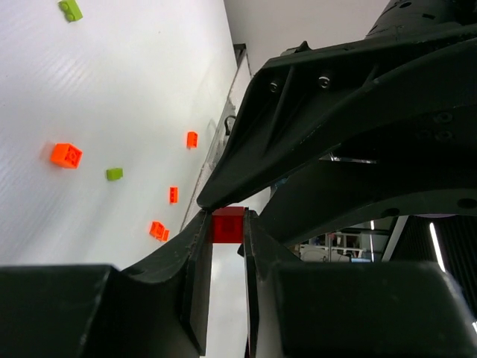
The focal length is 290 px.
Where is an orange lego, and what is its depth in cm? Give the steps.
Location: (65, 156)
Edge pixels: (62, 166), (71, 144)
Size in pixels = sqrt((71 - 62)^2 + (166 - 144)^2) = 24 px
True size ≈ 1.9 cm
Depth = focal length * true size / size in pixels = 290 * 1.9 / 24 = 23.0 cm
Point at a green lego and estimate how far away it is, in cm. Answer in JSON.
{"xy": [68, 11], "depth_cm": 24.3}
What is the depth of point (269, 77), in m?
0.153
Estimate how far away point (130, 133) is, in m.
0.331
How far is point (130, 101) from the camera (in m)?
0.329
